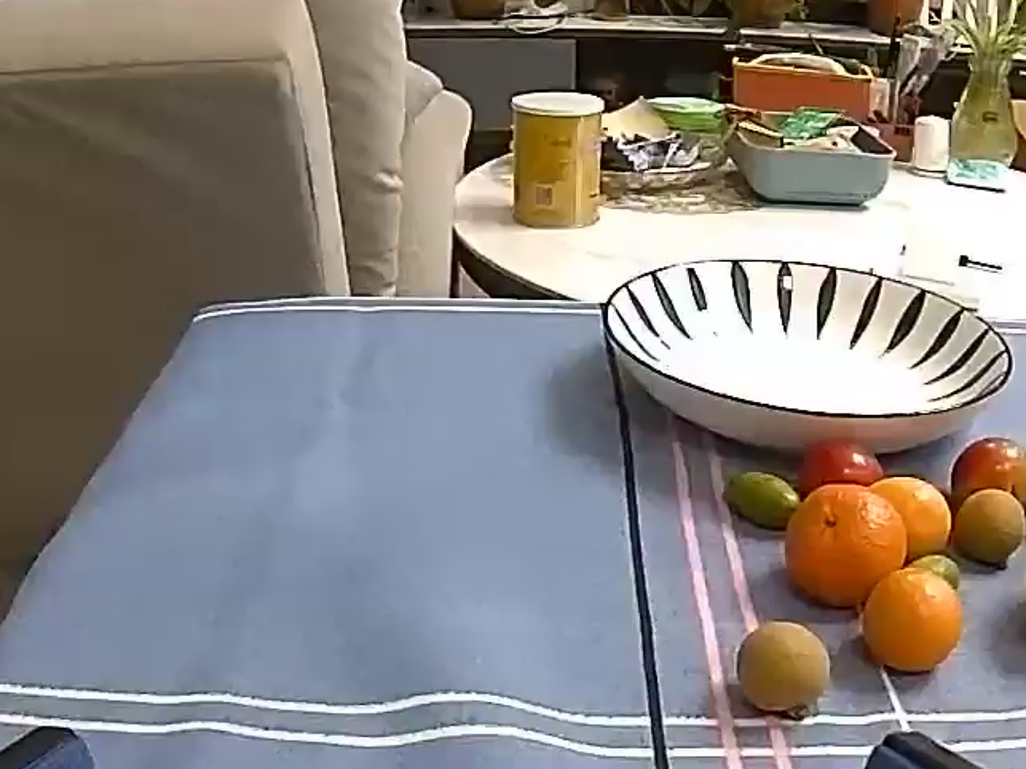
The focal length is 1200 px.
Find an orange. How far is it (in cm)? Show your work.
Position in the image: (840, 541)
Opposite edges: (792, 585), (889, 502)
Apparent size = √((889 − 792)² + (585 − 502)²) = 128 px
Physical size ≈ 4.2 cm
Depth = focal length × physical size ÷ apparent size = 1200 × 4.2 ÷ 128 = 39.4 cm
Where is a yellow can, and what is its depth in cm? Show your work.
Position in the image: (556, 125)
Opposite edges: (558, 93), (558, 227)
Apparent size = 227 − 93 = 134 px
Physical size ≈ 12.7 cm
Depth = focal length × physical size ÷ apparent size = 1200 × 12.7 ÷ 134 = 113.7 cm
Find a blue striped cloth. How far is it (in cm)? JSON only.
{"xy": [334, 621], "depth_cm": 37.4}
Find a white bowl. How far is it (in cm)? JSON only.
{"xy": [787, 354], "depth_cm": 55.3}
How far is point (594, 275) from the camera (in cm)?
101.0
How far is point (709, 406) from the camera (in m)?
0.452
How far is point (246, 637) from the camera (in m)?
0.367
